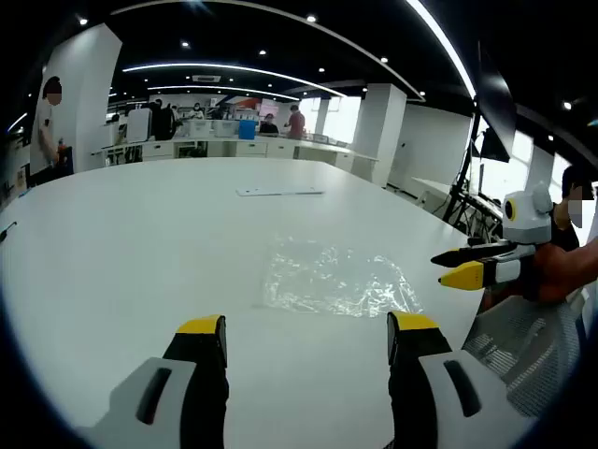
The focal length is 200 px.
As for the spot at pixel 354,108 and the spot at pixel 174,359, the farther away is the spot at pixel 354,108.
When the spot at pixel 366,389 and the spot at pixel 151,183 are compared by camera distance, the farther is the spot at pixel 151,183.
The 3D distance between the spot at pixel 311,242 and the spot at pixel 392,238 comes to 22.2 cm.
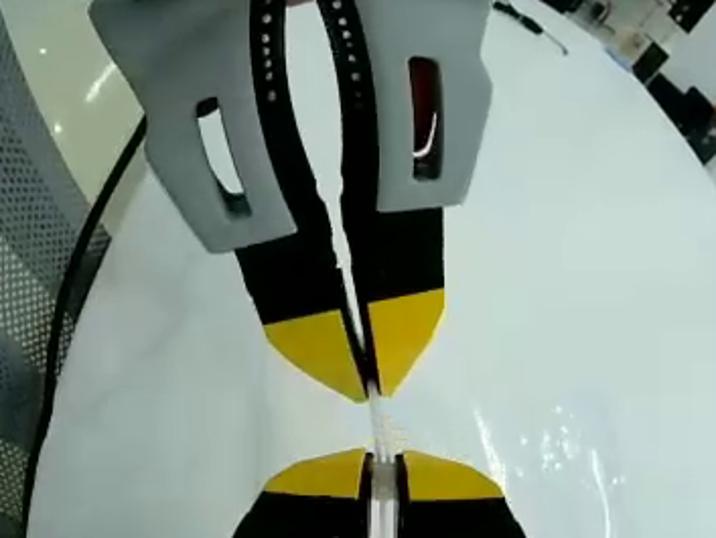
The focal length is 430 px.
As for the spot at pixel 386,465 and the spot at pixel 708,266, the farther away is the spot at pixel 708,266.
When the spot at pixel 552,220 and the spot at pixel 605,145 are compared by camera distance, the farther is the spot at pixel 605,145.
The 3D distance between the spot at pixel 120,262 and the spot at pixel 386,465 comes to 15.9 cm.
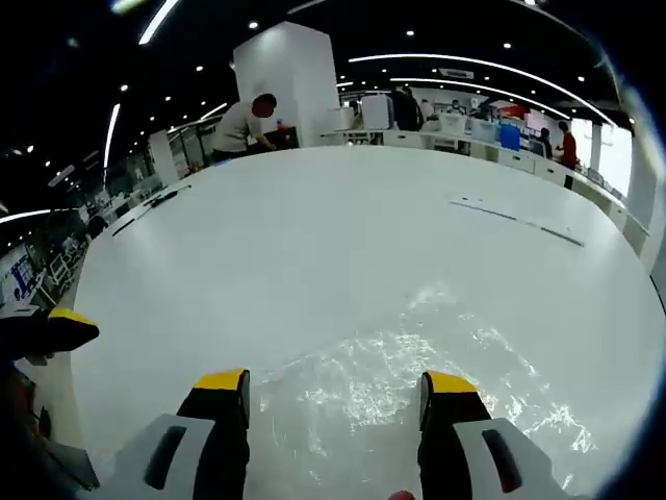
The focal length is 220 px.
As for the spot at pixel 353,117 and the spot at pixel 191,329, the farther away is the spot at pixel 353,117.
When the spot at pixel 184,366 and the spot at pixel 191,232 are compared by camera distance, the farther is the spot at pixel 191,232.
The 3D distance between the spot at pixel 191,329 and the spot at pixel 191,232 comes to 26.2 cm.
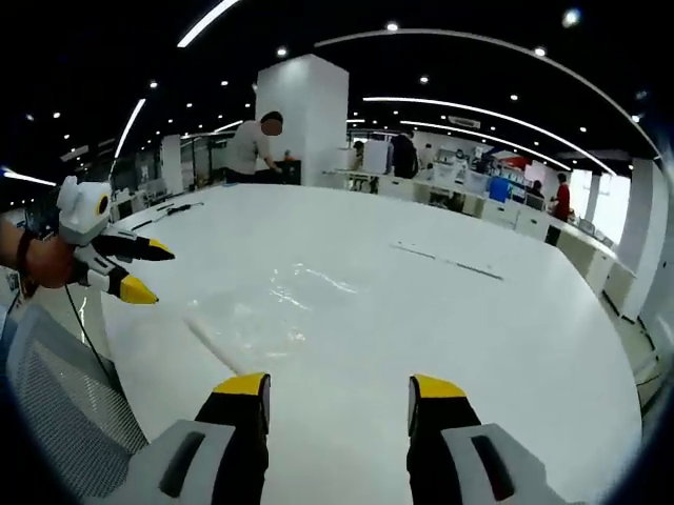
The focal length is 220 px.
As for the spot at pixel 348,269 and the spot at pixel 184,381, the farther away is the spot at pixel 348,269.
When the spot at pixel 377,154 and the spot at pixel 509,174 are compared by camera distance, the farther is the spot at pixel 509,174.
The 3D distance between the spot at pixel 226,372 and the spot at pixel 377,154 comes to 242.8 cm.
